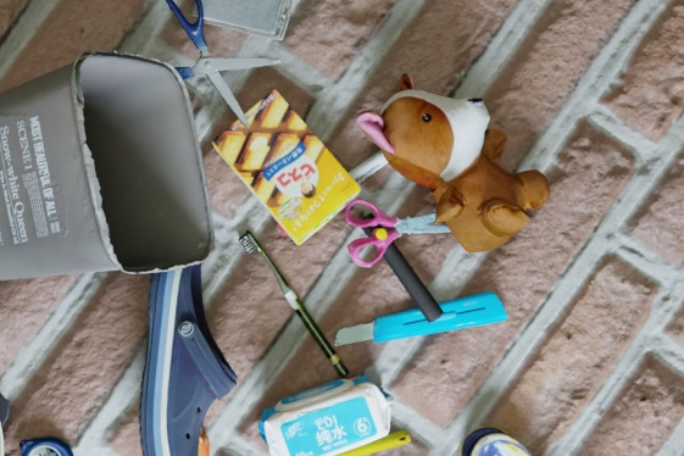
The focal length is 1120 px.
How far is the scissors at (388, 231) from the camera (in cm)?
116.3
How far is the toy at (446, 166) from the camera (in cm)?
113.2
